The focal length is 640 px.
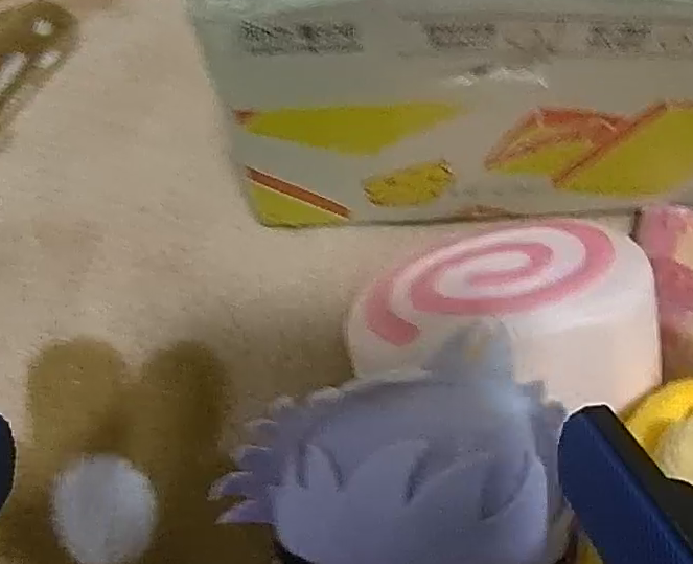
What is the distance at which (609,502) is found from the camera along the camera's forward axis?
0.090 metres

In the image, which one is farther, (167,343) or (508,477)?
(167,343)

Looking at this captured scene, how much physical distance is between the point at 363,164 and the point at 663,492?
12.7 centimetres

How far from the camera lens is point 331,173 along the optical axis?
0.187 metres

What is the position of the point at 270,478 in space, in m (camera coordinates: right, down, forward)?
(-0.016, 0.042, 0.133)

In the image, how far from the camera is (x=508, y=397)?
0.129 metres

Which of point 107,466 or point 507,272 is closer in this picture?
point 507,272

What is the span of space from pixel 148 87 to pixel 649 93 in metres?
0.195

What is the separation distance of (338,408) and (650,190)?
0.140 m

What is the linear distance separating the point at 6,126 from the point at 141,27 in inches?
3.02

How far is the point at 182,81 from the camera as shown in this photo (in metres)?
0.253

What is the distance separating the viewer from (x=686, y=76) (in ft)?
0.476

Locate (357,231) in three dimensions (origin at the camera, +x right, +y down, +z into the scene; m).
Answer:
(0.004, -0.017, 0.223)

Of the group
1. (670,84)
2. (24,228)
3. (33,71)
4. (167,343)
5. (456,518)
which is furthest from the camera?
(33,71)

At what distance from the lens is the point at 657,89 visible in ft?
0.494

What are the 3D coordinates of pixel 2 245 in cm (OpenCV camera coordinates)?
(-13.3, -1.2, 22.5)

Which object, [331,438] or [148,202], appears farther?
[148,202]

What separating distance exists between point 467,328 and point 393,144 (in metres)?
0.059

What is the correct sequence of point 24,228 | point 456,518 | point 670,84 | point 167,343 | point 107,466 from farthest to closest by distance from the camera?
point 24,228 → point 167,343 → point 107,466 → point 670,84 → point 456,518

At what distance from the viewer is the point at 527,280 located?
0.152 metres

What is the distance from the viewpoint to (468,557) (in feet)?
0.387

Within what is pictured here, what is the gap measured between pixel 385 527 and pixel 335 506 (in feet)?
0.037

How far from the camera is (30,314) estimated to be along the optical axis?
0.696 feet
